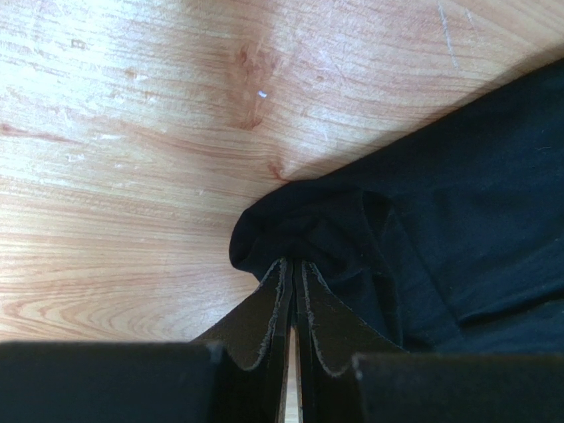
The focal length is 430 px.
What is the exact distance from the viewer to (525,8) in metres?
0.115

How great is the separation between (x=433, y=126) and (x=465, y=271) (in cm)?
7.7

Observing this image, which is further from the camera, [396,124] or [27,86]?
[396,124]

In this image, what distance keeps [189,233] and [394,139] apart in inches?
3.03

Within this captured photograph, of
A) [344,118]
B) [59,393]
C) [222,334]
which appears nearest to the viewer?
[59,393]

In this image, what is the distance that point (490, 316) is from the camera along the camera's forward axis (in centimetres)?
21.2

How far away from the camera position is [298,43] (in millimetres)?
114

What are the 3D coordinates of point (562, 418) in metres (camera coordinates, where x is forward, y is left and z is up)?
(0.029, -0.020, -0.015)

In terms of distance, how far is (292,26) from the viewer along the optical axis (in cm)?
11.1

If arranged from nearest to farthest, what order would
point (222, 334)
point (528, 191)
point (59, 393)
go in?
point (59, 393)
point (222, 334)
point (528, 191)

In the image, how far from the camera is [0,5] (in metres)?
0.099

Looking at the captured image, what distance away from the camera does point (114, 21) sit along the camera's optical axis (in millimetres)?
105

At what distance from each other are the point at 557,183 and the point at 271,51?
0.118 metres

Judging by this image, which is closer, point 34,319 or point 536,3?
point 536,3

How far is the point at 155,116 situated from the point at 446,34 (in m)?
0.084

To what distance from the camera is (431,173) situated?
0.468 feet

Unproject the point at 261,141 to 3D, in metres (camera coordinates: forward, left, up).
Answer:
(0.132, 0.006, 0.021)

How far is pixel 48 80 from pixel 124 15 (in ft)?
0.089

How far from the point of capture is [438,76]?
12.5 centimetres

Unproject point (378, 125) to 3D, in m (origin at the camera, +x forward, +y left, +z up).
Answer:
(0.134, -0.030, 0.027)

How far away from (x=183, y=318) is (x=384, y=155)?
0.356 feet

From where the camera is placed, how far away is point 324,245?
0.152 metres

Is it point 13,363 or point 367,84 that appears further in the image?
point 367,84
